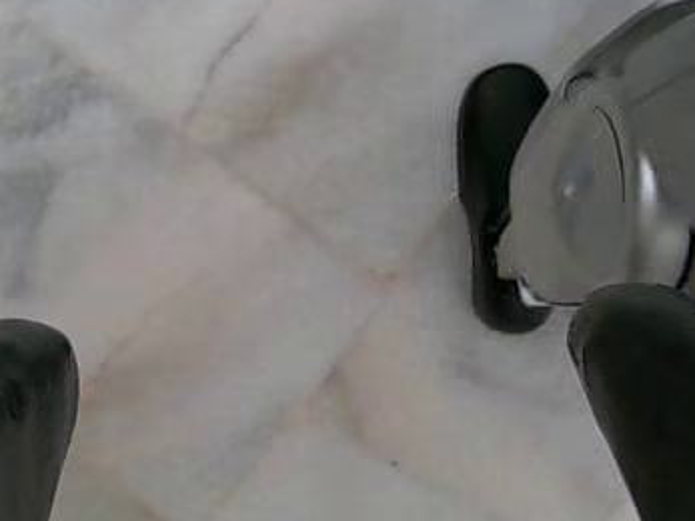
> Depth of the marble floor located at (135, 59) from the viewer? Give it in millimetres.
581 mm
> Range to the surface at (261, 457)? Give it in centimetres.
63 cm
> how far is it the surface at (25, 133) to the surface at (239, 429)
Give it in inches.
11 in
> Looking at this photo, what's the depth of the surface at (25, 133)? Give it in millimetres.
593 mm
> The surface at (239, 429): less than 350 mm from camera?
nope
